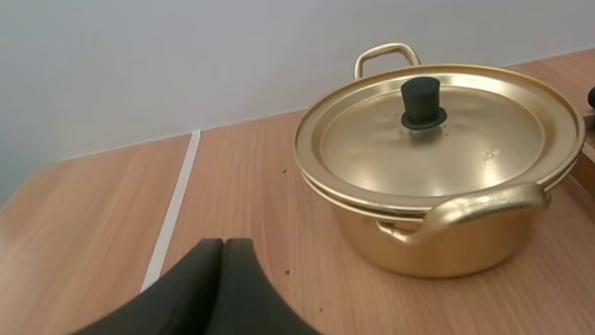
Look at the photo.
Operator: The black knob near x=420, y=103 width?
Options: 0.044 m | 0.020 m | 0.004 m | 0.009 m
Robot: 0.020 m
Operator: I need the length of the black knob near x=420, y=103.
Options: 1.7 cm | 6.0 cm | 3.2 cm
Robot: 3.2 cm
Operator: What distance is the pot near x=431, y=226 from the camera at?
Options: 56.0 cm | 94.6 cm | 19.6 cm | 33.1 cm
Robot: 19.6 cm
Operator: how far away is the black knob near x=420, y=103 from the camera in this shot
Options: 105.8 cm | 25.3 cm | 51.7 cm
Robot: 25.3 cm
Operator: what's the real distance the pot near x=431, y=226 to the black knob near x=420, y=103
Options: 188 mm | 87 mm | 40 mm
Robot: 87 mm
